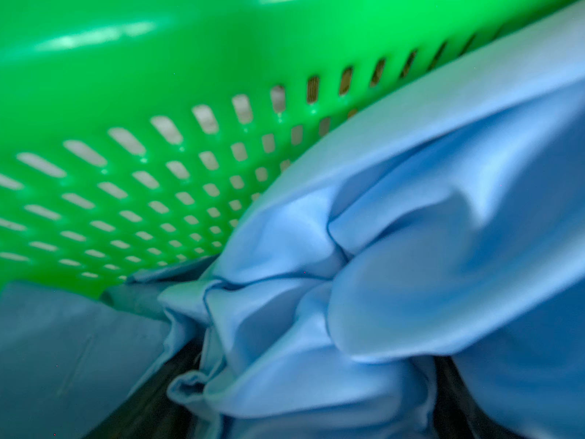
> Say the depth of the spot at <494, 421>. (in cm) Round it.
6
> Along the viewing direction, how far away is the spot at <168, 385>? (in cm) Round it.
8
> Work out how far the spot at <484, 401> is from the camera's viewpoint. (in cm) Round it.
6
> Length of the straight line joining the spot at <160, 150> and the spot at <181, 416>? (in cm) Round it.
7
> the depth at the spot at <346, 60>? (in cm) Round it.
6
